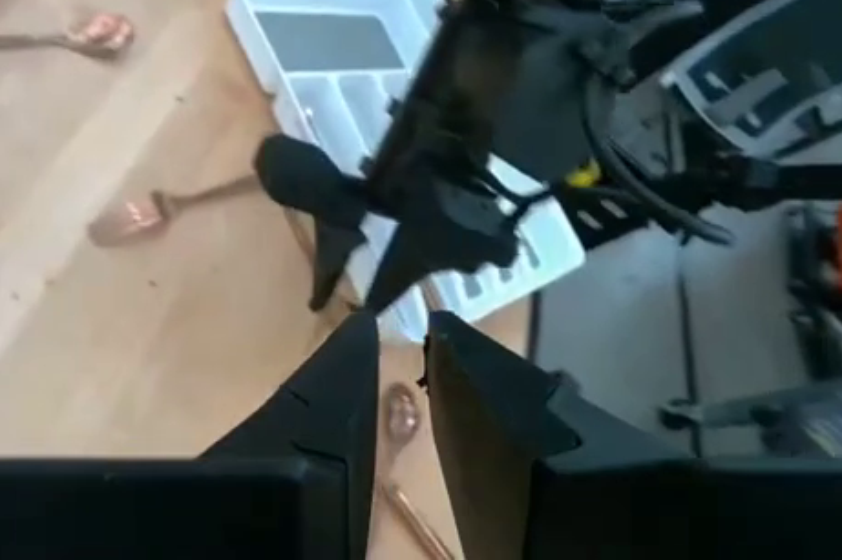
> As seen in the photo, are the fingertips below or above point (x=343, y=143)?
Below.
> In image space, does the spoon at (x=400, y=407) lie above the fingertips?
No.
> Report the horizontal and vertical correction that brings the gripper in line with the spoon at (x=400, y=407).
Right 0.037 m, down 0.248 m.
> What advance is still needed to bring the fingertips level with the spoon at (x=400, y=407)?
0.321 m.
